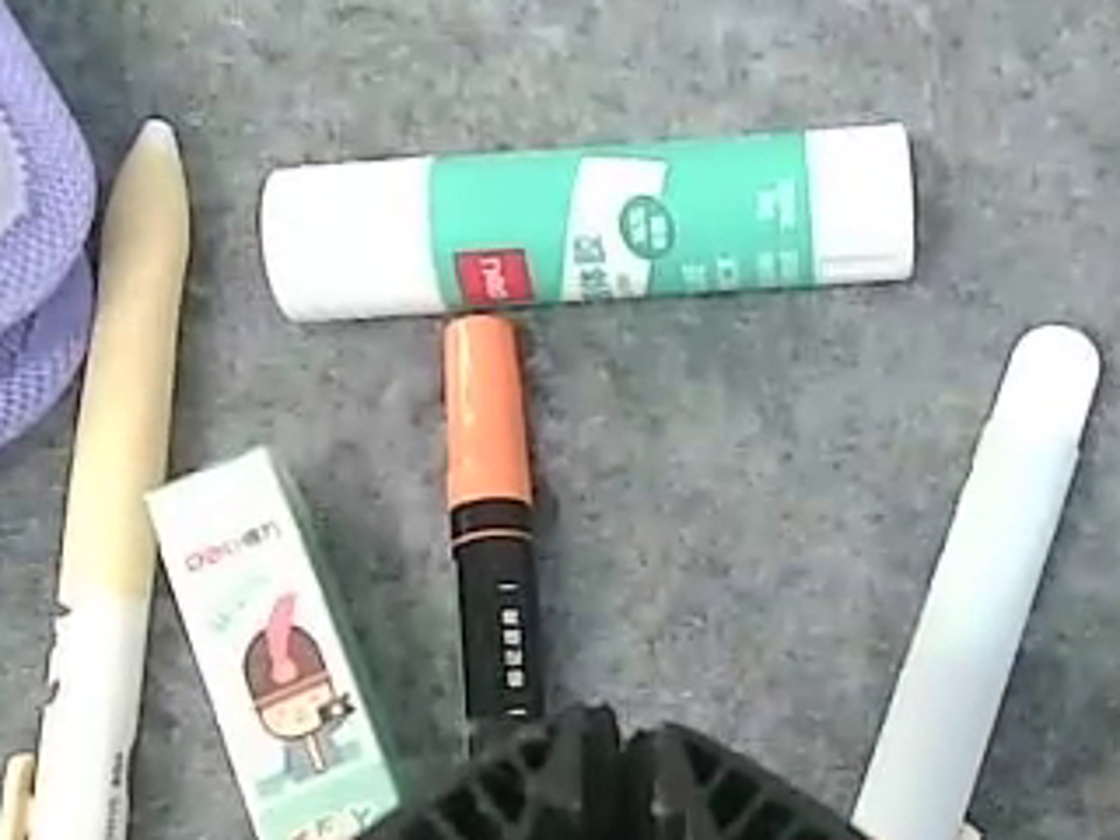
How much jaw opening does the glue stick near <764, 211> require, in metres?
I'd say 0.019 m.

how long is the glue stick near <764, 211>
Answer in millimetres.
Roughly 81 mm.

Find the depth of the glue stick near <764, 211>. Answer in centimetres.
Somewhere near 19.6 cm.

